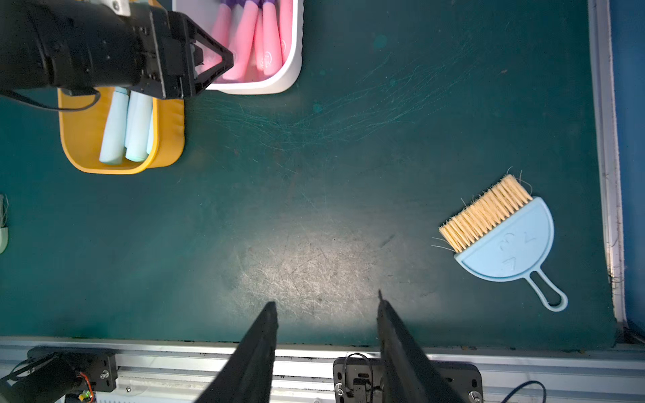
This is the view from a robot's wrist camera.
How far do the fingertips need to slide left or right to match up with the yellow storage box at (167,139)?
22.2 cm to the left
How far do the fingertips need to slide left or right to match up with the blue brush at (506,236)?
23.1 cm to the right
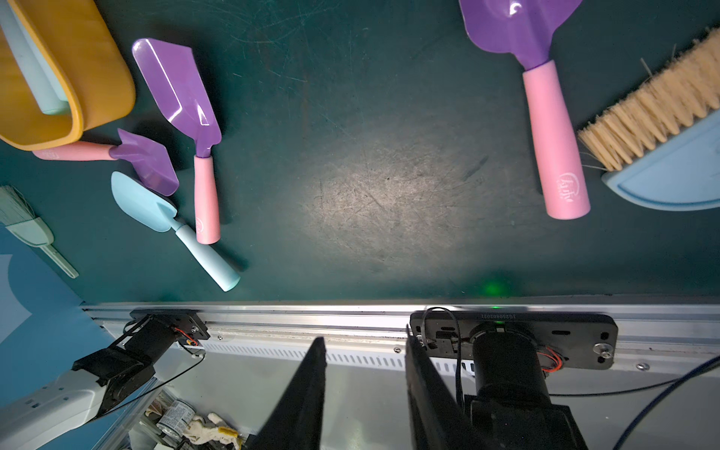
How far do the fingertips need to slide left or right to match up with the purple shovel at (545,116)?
12.1 cm to the right
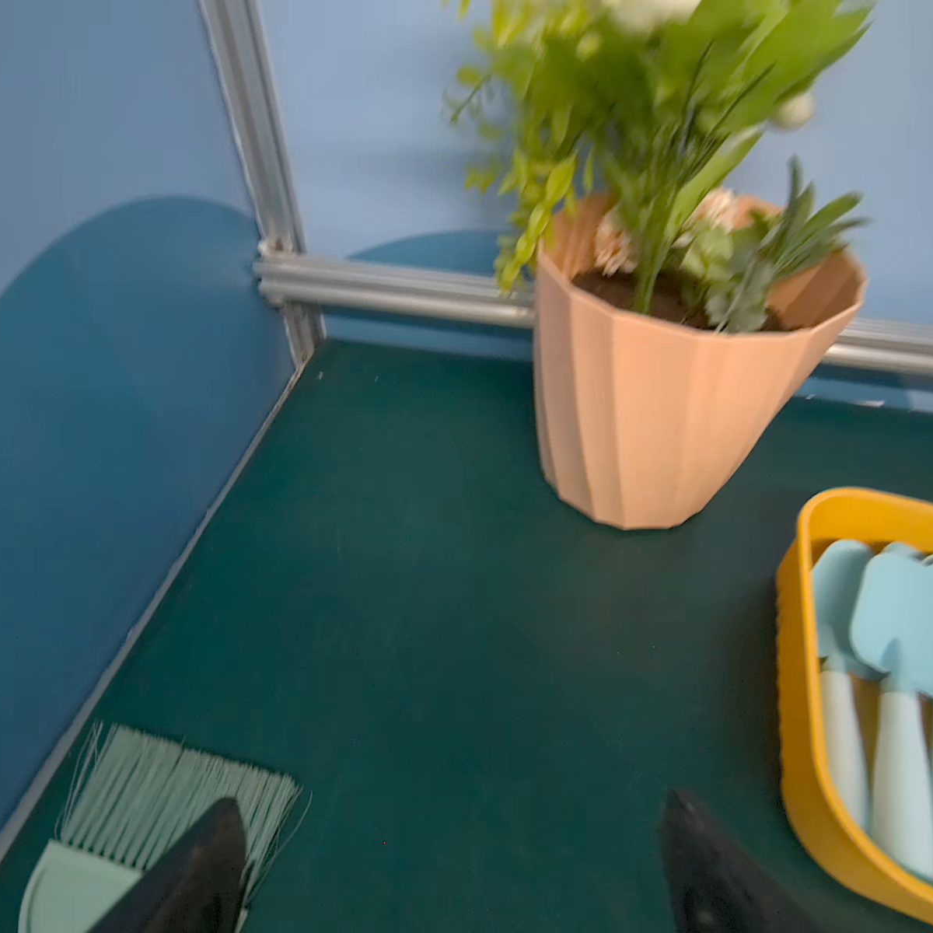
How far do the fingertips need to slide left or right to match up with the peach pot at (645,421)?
11.7 cm to the right
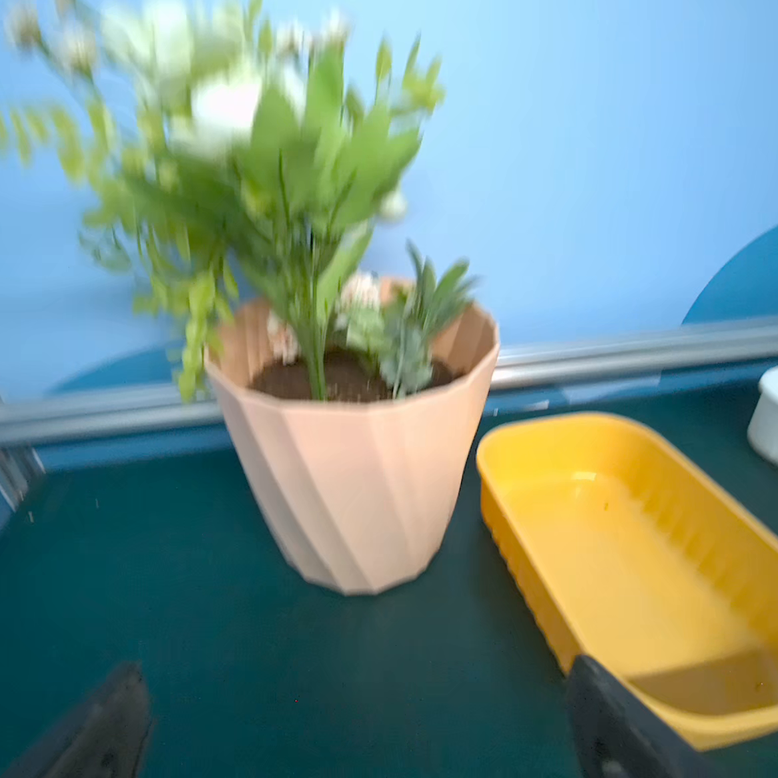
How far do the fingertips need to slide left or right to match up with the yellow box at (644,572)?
21.8 cm to the right
